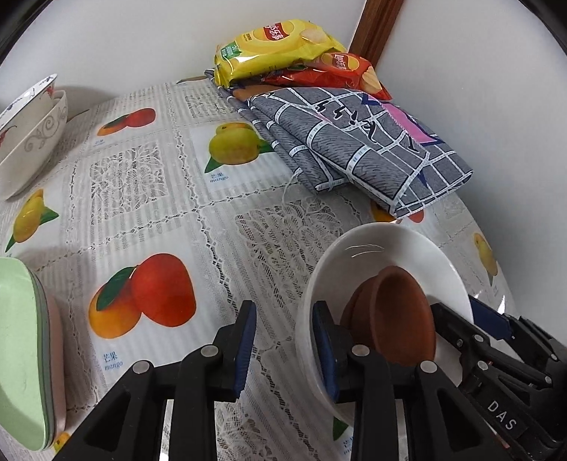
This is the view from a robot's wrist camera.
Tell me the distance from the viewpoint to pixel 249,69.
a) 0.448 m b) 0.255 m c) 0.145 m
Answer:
b) 0.255 m
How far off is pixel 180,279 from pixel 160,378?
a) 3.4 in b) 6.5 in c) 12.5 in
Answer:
a) 3.4 in
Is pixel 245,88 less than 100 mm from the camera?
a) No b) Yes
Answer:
a) No
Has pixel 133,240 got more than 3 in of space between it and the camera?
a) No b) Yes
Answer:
b) Yes
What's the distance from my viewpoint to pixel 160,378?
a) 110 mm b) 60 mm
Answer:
b) 60 mm
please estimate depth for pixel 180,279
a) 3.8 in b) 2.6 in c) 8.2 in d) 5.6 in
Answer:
d) 5.6 in
